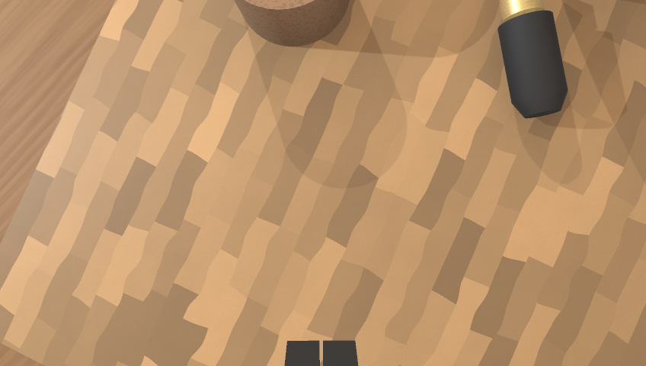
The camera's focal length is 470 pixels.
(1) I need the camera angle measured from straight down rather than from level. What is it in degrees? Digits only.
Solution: 4
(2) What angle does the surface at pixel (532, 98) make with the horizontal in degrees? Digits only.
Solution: 46
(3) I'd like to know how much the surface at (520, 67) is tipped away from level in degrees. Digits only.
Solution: 49
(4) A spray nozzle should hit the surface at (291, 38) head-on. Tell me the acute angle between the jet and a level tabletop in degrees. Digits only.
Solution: 0
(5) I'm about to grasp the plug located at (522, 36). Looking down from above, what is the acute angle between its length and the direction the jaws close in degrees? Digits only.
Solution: 81
